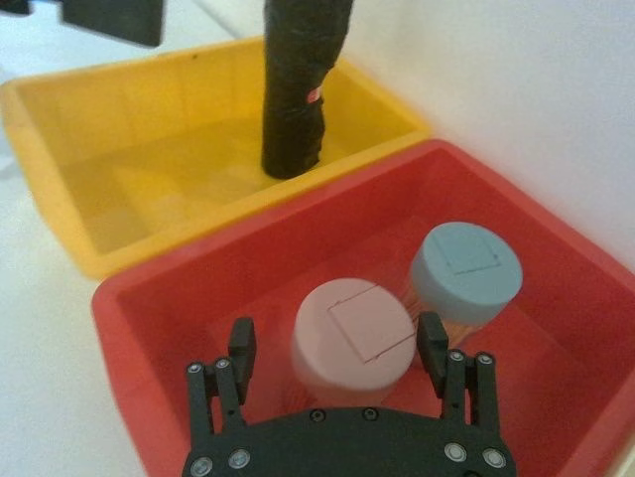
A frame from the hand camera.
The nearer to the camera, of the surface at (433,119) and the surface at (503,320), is the surface at (503,320).
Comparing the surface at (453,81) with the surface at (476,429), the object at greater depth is the surface at (453,81).
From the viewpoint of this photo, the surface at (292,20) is 0.216m away.
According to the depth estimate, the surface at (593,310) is 0.230m from the camera.
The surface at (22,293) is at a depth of 0.246m.
